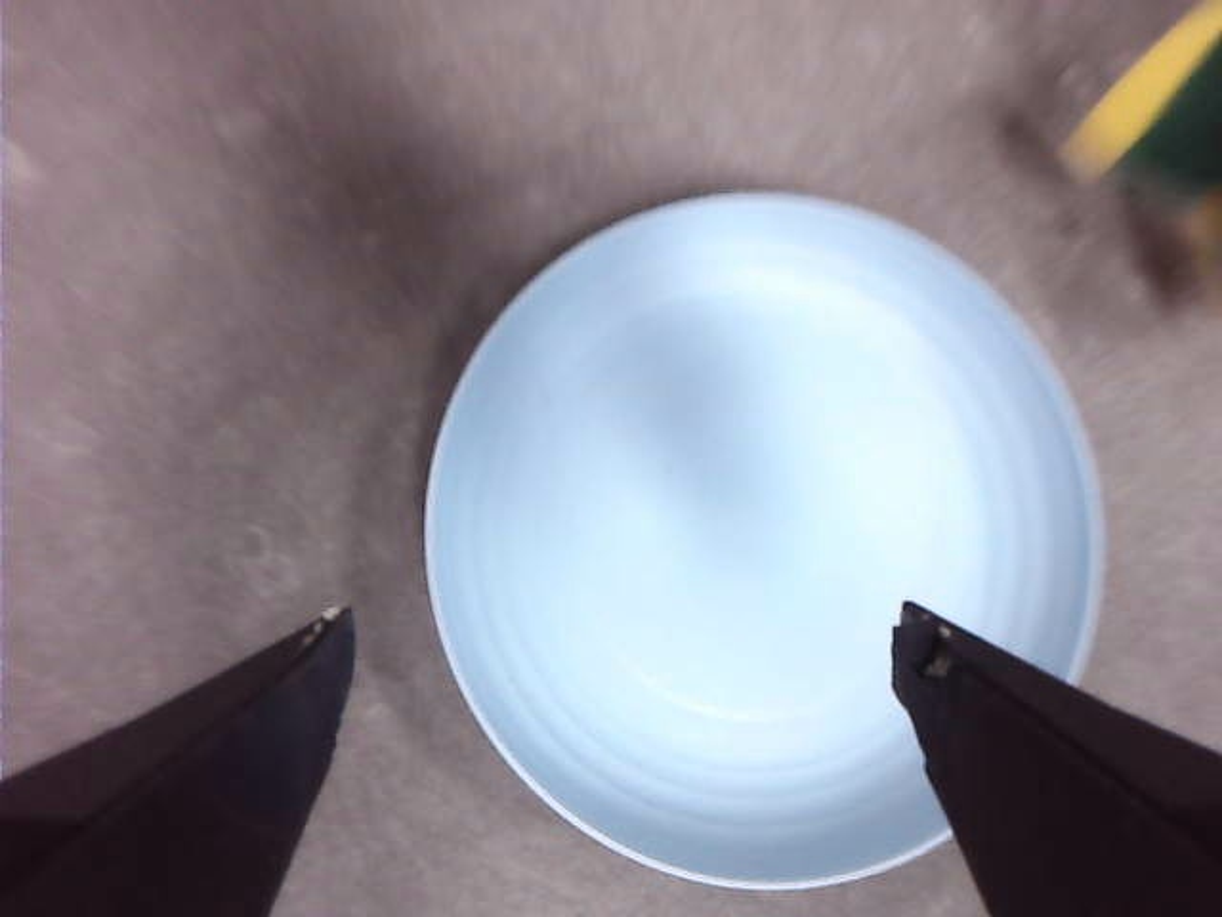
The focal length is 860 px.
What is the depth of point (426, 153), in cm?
29.3
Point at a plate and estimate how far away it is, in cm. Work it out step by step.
Location: (757, 421)
Endpoints: (543, 795), (973, 271)
Size in the image = √((973 - 543)² + (795 - 271)²) = 678 px
Physical size ≈ 21.0 cm
Depth = focal length × physical size / size in the image = 860 × 21.0 / 678 = 26.6 cm
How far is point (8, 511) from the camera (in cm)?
26.7
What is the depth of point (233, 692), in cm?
10.2
